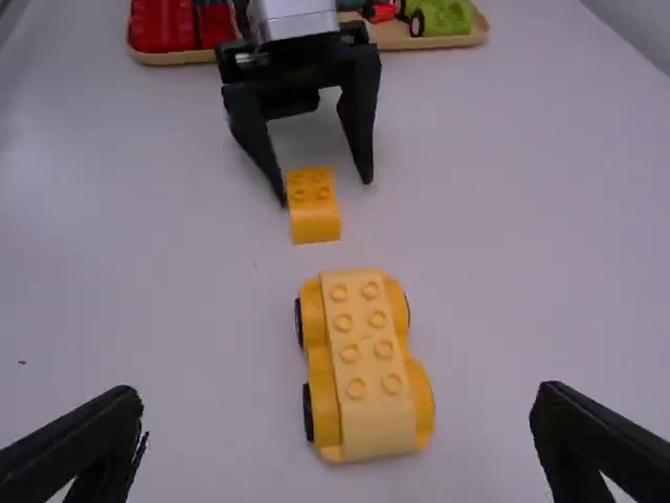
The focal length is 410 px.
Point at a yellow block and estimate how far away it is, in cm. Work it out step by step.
Pixel: (312, 204)
Edges: (289, 208), (336, 202)
Size in the image = sqrt((336 - 289)^2 + (208 - 202)^2) = 47 px
True size: about 3.1 cm
Depth = focal length * true size / size in the image = 410 * 3.1 / 47 = 27.0 cm
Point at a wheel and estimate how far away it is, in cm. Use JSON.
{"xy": [417, 23], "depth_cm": 42.5}
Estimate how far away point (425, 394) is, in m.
0.184
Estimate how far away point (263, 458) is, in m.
0.194
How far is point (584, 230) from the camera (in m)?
0.291
